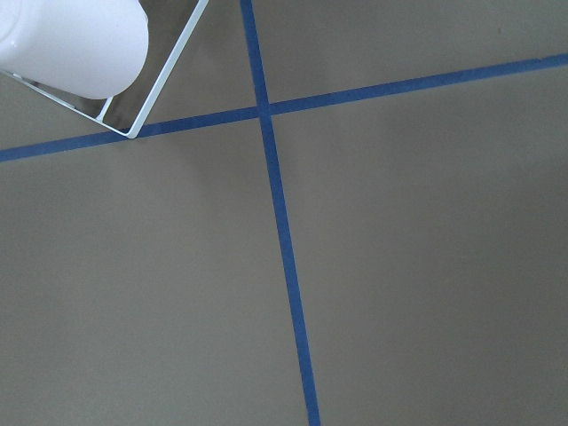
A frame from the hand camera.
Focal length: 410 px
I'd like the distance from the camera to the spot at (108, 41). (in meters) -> approx. 0.227m
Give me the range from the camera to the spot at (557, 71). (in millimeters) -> approx. 345mm
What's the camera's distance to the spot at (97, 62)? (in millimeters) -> approx. 229mm
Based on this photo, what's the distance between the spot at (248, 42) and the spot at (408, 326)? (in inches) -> approx. 10.8in
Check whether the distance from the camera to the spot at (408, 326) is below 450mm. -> yes
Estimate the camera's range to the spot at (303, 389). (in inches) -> approx. 13.7in
